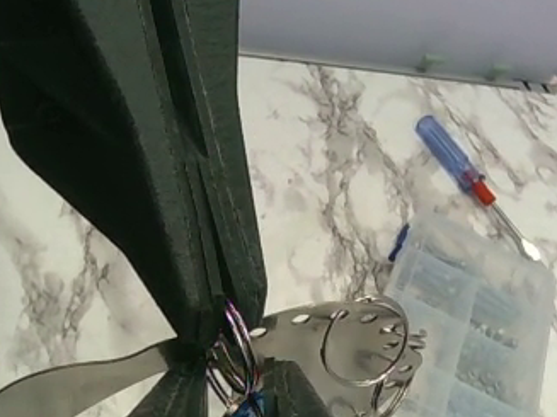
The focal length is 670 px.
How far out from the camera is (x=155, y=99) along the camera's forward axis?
12.2 centimetres

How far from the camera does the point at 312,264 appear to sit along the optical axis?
0.561 meters

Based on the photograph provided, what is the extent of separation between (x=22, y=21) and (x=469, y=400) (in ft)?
1.355

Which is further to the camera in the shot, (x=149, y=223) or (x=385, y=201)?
(x=385, y=201)

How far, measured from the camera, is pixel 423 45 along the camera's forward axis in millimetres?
843

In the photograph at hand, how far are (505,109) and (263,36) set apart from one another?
0.968 feet

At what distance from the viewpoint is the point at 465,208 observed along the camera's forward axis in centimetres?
66.6

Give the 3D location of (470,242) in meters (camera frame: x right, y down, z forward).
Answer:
(0.163, 0.030, 0.569)

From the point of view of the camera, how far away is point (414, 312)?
50.7cm

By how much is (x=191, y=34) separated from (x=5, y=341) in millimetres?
373

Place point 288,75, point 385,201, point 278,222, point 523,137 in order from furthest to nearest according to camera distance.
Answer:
point 523,137 → point 288,75 → point 385,201 → point 278,222

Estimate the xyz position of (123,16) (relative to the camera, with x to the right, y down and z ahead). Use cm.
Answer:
(-2.7, -3.3, 12.1)

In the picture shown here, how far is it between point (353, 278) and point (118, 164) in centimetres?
44.1

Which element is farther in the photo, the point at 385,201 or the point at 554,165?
the point at 554,165

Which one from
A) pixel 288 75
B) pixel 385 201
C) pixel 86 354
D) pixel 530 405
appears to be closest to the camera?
pixel 86 354

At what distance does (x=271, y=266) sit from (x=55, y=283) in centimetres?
17.1

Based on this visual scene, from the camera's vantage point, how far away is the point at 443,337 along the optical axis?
1.634 feet

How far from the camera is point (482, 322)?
1.711ft

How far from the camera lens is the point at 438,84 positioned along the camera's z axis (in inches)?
31.52

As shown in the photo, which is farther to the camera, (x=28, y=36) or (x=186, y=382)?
(x=28, y=36)

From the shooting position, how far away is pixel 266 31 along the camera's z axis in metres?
0.781

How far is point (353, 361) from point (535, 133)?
0.700 meters

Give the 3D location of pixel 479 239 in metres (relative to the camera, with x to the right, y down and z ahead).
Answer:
(0.172, 0.027, 0.576)
